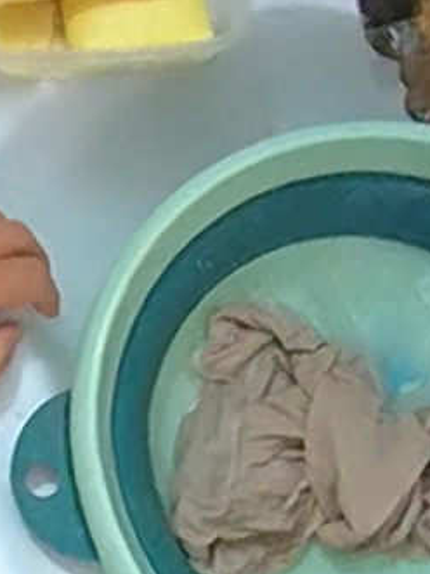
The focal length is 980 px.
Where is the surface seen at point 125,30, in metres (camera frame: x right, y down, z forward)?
(-0.050, -0.144, 0.545)

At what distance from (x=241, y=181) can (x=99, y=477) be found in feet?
0.576

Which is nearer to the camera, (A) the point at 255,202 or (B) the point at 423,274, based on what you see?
(A) the point at 255,202

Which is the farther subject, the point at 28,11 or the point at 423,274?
the point at 423,274

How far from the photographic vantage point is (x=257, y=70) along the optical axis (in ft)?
1.993

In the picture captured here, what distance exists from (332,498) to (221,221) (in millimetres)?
164

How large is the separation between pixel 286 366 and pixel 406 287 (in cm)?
9.1

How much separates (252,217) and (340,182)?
52mm

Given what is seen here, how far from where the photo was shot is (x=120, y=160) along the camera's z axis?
23.54 inches

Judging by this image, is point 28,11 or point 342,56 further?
point 342,56

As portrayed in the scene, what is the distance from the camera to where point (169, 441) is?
1.869 feet

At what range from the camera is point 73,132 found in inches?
22.59

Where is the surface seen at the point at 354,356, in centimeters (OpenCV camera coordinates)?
(8.1, 4.1, 59.2)

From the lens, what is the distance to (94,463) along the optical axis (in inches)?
18.73

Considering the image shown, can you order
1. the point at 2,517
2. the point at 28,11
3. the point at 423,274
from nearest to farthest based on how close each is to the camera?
the point at 2,517 < the point at 28,11 < the point at 423,274

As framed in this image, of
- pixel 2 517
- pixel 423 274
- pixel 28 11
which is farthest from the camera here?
pixel 423 274

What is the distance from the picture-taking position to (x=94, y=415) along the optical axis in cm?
48.3

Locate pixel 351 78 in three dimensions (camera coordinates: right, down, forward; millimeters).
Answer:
(84, -130, 621)

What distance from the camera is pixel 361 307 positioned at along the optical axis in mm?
604

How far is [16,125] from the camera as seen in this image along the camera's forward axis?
0.552 m

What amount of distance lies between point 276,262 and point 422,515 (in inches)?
6.53

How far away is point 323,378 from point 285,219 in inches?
3.68

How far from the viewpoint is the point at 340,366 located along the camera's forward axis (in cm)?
58.6
